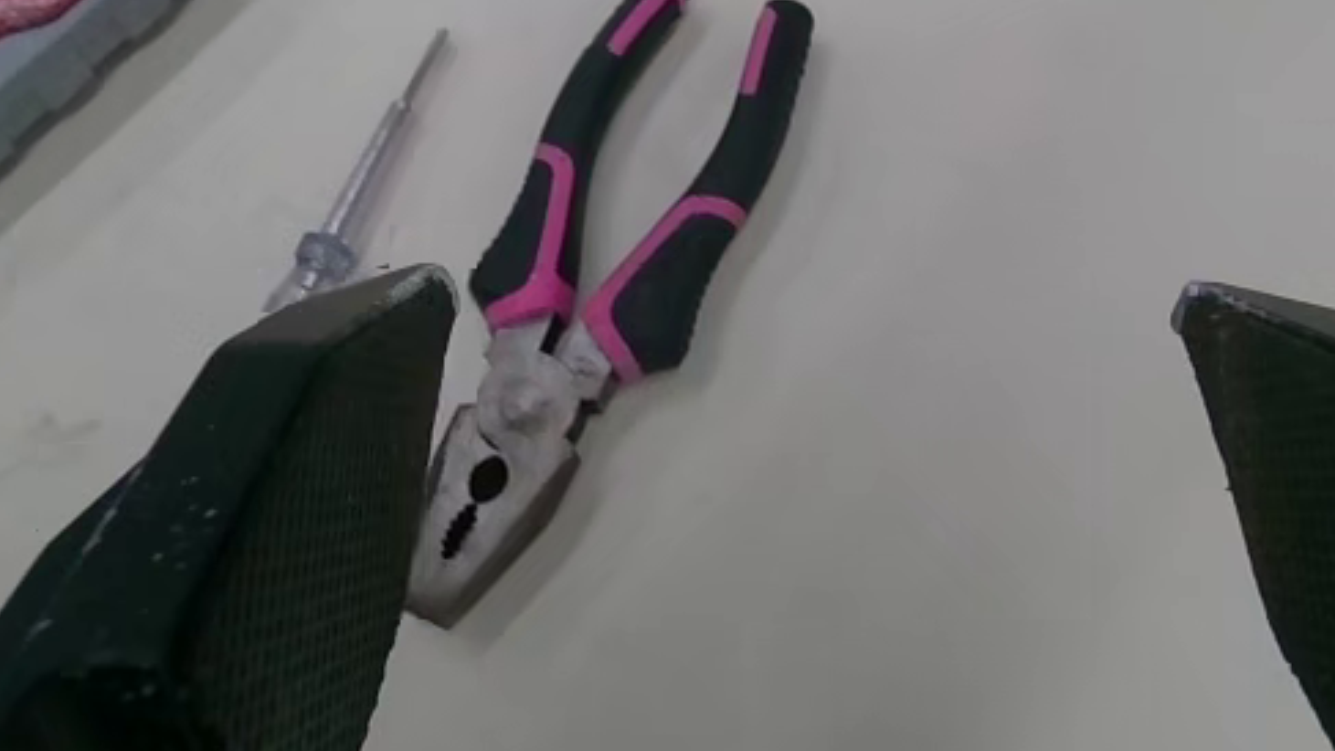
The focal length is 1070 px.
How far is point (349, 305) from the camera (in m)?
0.09
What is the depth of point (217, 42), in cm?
27.0
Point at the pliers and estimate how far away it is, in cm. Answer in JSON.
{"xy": [505, 464], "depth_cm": 20.5}
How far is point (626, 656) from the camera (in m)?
0.20
